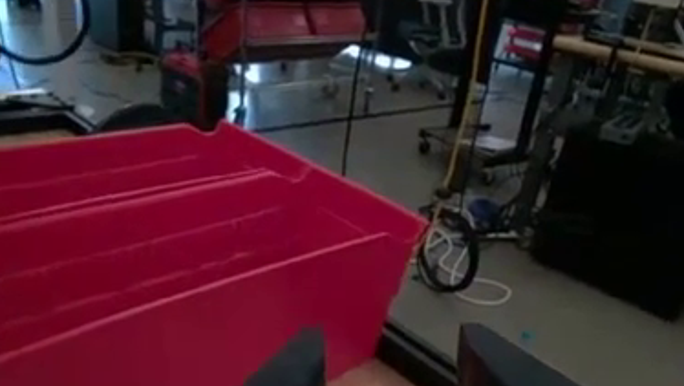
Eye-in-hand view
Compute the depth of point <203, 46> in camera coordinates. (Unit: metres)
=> About 3.613 m from the camera.
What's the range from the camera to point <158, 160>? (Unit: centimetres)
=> Somewhere near 43.2 cm.
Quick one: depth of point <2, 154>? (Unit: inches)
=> Roughly 14.1 in from the viewpoint.
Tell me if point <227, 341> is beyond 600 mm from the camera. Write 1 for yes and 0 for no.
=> 0
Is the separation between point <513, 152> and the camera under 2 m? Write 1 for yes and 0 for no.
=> 0
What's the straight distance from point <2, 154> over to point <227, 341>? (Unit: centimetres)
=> Close to 20.1 cm.
